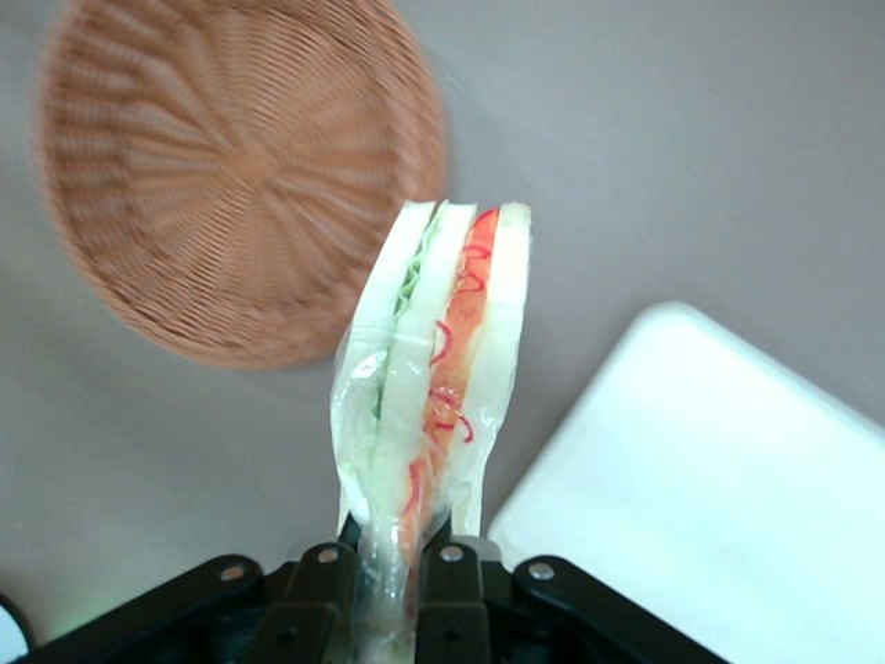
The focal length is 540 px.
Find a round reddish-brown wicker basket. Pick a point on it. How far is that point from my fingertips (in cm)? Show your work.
Where the fingertips would meet: at (406, 511), depth ≈ 16.3 cm
Round reddish-brown wicker basket: at (235, 148), depth ≈ 40.5 cm
Forward = object depth - fingertip depth = 40.5 - 16.3 = 24.2 cm
Right of the fingertips ≈ -14.8 cm
Down from the fingertips ≈ -19.7 cm
Straight-line distance = sqrt(forward^2 + right^2 + down^2) = sqrt(24.2^2 + (-14.8)^2 + (-19.7)^2) = 34.5 cm
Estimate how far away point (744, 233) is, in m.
0.400
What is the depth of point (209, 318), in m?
0.416
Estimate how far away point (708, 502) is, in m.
0.441
